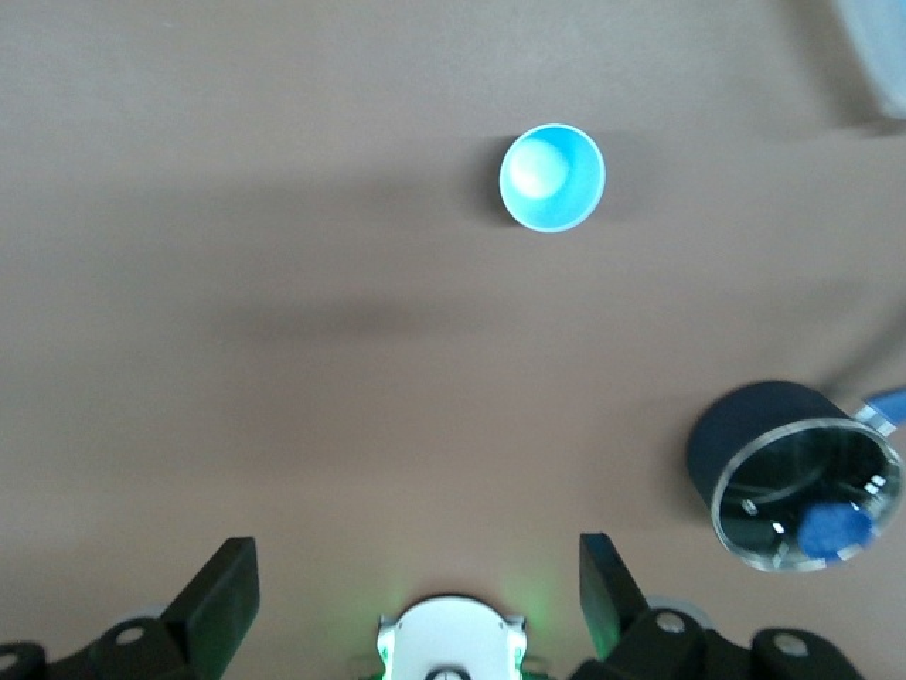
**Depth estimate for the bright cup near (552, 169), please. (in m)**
about 0.455 m

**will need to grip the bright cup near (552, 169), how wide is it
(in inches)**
about 3.3 in

